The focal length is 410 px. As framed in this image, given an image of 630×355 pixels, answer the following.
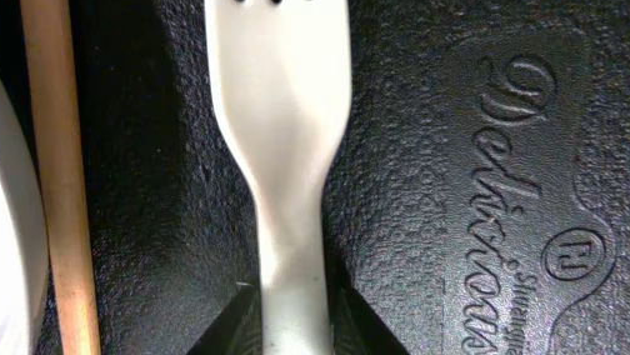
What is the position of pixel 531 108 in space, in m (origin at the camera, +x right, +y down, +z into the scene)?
(0.044, -0.014, 0.084)

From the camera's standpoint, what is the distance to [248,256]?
0.308 ft

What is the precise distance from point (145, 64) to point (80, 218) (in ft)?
0.120

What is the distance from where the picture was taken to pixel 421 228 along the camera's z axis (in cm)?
9.3

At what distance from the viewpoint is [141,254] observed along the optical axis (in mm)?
93

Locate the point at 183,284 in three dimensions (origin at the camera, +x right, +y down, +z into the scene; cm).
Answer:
(-3.1, 2.5, 9.5)

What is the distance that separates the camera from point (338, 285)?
95 millimetres

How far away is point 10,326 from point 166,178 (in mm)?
51

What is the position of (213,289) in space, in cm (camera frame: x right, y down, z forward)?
(-2.4, 2.6, 9.6)

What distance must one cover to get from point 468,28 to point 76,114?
7.9 cm

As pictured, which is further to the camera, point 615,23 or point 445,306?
point 445,306

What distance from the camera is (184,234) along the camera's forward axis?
0.299 feet

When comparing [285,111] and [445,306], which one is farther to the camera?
[445,306]

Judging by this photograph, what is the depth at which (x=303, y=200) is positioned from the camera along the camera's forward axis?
0.083 metres

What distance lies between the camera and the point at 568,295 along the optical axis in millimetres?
100

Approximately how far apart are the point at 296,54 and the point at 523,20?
1.74 inches

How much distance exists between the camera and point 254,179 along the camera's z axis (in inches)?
3.21

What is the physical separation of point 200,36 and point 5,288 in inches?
2.81

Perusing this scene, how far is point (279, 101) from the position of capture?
7.8 cm

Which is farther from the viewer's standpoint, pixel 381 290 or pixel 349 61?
pixel 381 290

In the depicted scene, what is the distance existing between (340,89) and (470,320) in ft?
0.217
